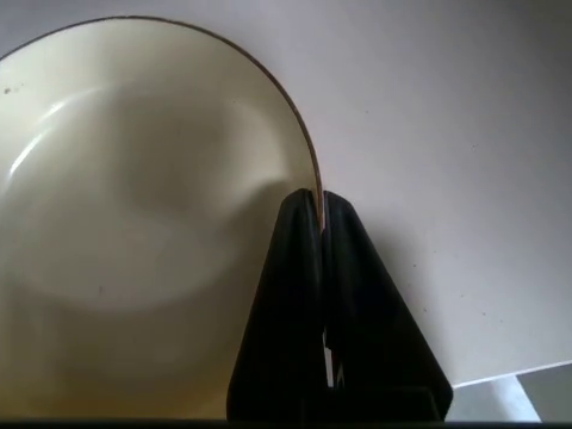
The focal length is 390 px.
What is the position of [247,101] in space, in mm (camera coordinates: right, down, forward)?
(-16, -45, 156)

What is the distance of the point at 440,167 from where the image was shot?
0.150 m

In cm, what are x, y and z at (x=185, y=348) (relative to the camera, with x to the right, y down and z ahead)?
(-4.0, 5.3, 15.3)

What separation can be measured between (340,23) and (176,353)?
15.3cm

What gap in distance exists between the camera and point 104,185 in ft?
0.578

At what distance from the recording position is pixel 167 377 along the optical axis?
0.148m

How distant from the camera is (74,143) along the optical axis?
176 millimetres

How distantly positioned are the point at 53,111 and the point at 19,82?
1.6cm

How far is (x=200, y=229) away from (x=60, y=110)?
84mm

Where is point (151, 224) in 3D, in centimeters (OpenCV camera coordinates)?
(-5.9, 0.4, 17.2)

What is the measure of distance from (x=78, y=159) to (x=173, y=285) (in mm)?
74

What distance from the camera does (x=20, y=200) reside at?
0.173 metres

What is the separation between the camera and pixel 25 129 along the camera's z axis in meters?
0.171

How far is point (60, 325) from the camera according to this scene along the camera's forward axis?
0.162 meters

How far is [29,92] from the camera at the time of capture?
0.165 m

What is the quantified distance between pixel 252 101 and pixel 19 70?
0.317 ft

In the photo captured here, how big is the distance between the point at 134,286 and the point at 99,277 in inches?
0.65

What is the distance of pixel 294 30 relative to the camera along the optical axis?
0.166 metres
